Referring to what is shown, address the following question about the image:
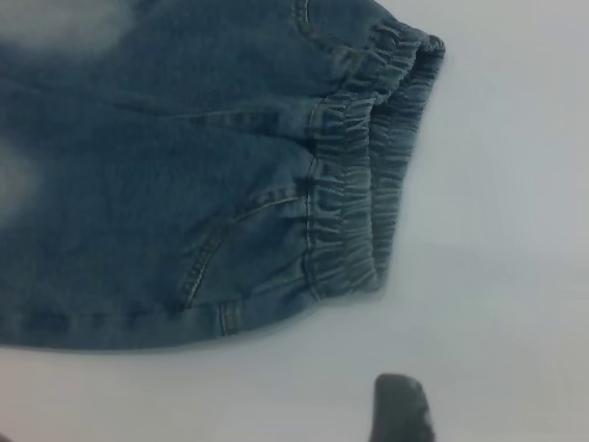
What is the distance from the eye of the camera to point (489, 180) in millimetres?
488

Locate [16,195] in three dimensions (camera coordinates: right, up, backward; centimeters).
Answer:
(-20.0, 1.8, -52.9)

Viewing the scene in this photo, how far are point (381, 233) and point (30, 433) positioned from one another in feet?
0.805

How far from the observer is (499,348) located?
42.6cm

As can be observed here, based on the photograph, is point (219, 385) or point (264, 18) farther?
point (264, 18)

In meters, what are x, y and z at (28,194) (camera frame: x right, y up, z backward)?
(-0.191, 0.019, -0.528)

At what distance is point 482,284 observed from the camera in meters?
0.448

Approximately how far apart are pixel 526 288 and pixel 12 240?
34.3 centimetres

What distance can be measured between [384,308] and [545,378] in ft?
0.328

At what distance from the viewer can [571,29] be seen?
55.4 centimetres

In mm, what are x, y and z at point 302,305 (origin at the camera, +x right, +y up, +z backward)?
(5, -53, -451)

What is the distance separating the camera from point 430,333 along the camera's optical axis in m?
0.435

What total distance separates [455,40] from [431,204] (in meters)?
0.153

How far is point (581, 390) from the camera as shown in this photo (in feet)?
1.337

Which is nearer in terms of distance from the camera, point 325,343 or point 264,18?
point 325,343

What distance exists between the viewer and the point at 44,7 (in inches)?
25.11

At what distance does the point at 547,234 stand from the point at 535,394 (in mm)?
107

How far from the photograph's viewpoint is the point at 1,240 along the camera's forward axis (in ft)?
1.668

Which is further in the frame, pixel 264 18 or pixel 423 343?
pixel 264 18

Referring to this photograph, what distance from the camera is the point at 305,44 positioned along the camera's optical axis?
1.834ft

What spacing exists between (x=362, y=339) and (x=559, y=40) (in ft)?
0.931
